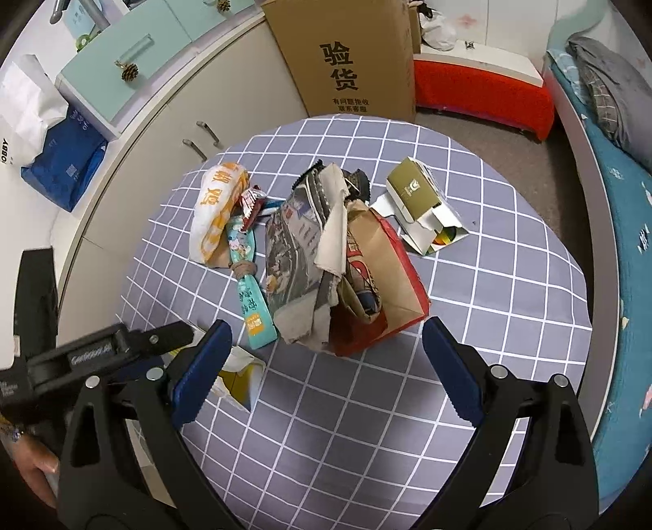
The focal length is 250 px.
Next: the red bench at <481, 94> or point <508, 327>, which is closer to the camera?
Point <508, 327>, I think.

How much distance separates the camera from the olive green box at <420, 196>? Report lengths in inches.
7.4 inches.

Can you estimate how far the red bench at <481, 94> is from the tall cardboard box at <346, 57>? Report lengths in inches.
About 27.7 inches.

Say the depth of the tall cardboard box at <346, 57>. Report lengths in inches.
The depth is 27.0 inches.

